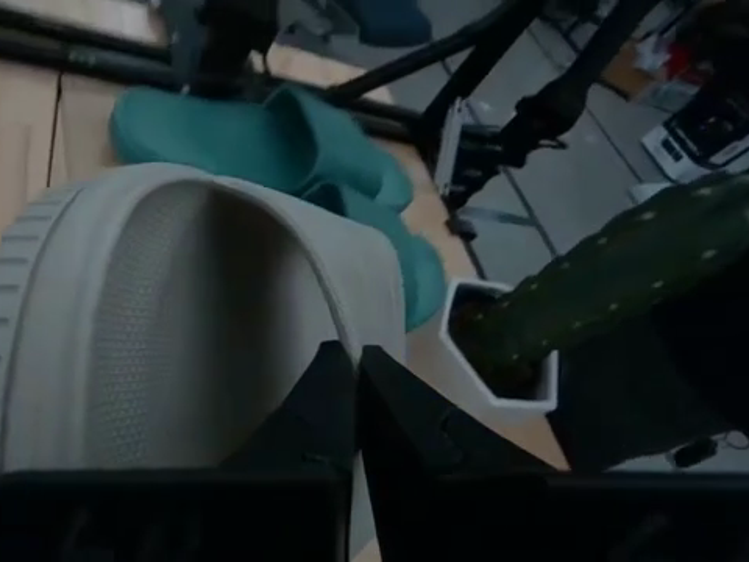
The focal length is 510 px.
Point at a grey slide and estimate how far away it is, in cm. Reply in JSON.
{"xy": [170, 281], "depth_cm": 13.0}
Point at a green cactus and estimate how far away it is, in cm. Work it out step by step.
Pixel: (670, 241)
Edge pixels: (609, 222), (654, 304)
Size in the image = √((654 - 609)² + (304 - 222)²) = 94 px
Physical size ≈ 6.7 cm
Depth = focal length × physical size / size in the image = 510 × 6.7 / 94 = 36.4 cm
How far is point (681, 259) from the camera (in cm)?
33.9
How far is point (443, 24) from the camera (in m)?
3.267
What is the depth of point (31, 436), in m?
0.080
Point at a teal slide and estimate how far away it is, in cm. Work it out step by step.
Pixel: (286, 142)
Edge pixels: (152, 89), (438, 256)
Size in the image = √((438 - 152)² + (256 - 89)²) = 331 px
Physical size ≈ 26.4 cm
Depth = focal length × physical size / size in the image = 510 × 26.4 / 331 = 40.7 cm
